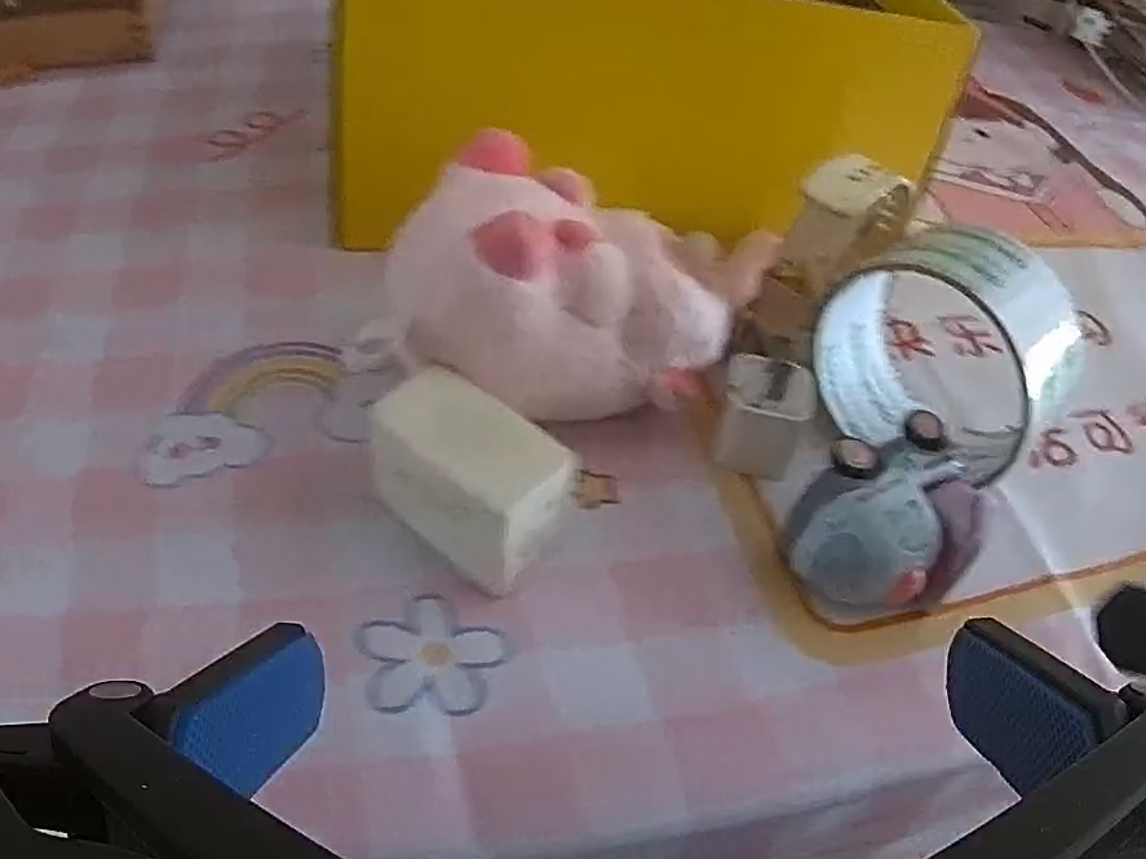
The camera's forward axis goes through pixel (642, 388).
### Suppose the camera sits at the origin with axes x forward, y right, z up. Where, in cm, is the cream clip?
[29.1, 6.6, 5.8]

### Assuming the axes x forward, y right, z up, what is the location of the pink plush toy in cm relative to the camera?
[26.7, -2.2, 2.8]

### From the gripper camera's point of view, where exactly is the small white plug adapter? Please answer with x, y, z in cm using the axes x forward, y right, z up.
[29.5, 4.0, -0.6]

